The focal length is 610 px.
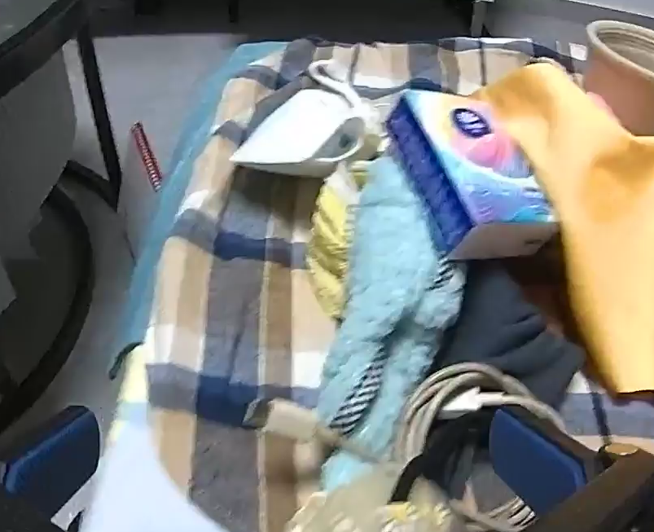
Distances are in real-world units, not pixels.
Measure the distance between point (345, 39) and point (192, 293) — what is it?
4.010ft

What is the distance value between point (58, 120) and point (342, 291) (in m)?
0.485

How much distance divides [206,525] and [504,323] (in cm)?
13.3

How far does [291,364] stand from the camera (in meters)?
0.249

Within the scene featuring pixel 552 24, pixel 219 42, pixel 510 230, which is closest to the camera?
pixel 510 230

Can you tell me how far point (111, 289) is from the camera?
30.77 inches

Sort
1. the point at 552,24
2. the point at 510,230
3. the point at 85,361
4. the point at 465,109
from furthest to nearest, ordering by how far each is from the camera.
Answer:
the point at 552,24
the point at 85,361
the point at 465,109
the point at 510,230

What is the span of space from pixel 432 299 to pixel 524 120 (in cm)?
9.3

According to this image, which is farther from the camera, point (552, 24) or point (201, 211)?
point (552, 24)

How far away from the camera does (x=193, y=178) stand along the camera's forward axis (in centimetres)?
32.5

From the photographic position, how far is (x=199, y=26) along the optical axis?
140.7cm

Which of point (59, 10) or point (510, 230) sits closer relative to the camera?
point (510, 230)

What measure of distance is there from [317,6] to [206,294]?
1.410 meters

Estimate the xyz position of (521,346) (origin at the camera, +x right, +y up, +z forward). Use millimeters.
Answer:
(76, -31, 225)

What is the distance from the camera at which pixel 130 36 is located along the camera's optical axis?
1.375 m

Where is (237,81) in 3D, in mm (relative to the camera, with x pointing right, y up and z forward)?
(-62, 129, 405)

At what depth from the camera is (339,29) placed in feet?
4.597

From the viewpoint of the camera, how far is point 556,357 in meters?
0.226

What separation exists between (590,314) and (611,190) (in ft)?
0.166

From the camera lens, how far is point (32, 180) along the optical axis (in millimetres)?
559

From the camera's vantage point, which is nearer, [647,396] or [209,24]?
[647,396]

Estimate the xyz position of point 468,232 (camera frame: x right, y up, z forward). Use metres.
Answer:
(0.051, 0.012, 0.211)

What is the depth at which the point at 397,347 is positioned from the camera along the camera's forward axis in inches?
8.53
